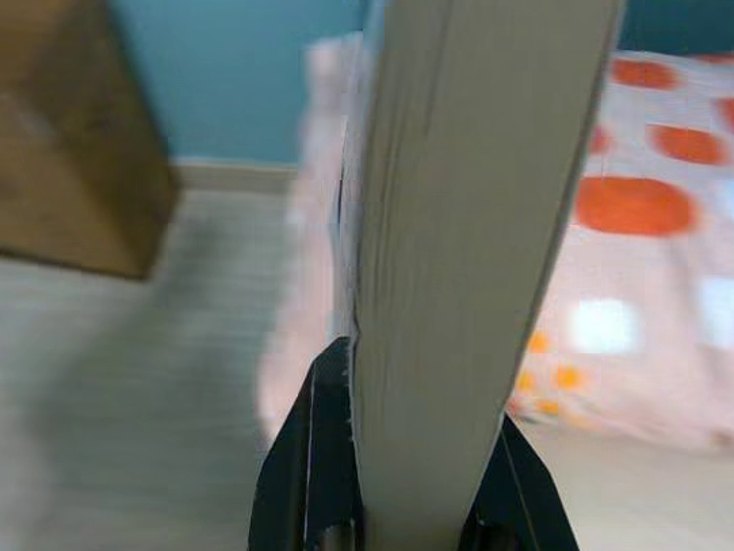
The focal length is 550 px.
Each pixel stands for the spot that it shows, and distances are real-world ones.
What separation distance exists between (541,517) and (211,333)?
0.838 m

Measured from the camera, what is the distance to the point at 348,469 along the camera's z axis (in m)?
0.067

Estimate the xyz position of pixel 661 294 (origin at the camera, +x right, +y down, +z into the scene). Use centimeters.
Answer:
(17.0, 1.1, 32.1)

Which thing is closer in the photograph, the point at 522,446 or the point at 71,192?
the point at 522,446

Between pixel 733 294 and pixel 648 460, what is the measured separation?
12.9 cm

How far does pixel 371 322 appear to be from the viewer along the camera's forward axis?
2.25 inches

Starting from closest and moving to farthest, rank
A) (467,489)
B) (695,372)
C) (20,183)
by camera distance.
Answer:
(467,489), (695,372), (20,183)

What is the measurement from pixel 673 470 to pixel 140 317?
0.752 m

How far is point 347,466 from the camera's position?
0.220 ft

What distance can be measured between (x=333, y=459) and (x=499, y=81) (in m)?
0.047

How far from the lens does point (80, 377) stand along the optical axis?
82.1 cm

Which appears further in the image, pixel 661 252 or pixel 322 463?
pixel 661 252

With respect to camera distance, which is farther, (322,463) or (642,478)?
(642,478)

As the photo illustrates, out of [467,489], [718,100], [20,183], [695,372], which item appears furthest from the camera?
[20,183]

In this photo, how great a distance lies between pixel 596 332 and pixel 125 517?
0.738 meters

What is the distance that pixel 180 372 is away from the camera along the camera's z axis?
0.831 metres

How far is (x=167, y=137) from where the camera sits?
891 mm

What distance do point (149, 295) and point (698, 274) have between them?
0.779 m

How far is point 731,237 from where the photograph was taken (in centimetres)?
33.1

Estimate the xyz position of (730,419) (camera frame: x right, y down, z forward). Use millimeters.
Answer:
(212, 84, 327)

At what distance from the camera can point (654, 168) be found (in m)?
0.359

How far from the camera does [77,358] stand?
2.725 feet

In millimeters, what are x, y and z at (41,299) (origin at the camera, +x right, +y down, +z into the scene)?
(-529, 39, 862)
